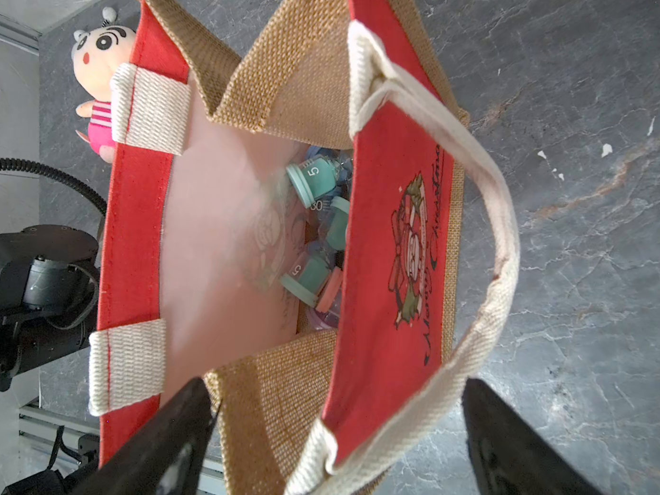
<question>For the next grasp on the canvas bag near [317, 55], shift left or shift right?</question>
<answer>Left</answer>
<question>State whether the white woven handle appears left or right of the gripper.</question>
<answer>Right</answer>
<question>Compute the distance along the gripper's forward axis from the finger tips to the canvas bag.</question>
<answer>Roughly 106 millimeters</answer>
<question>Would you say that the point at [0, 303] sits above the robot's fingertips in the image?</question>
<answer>Yes</answer>
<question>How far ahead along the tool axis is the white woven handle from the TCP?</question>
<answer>Roughly 55 millimeters</answer>
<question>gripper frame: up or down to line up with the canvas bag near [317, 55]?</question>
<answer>Up</answer>
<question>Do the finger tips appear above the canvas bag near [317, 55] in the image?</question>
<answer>No</answer>
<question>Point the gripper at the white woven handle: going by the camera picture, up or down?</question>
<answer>Up</answer>
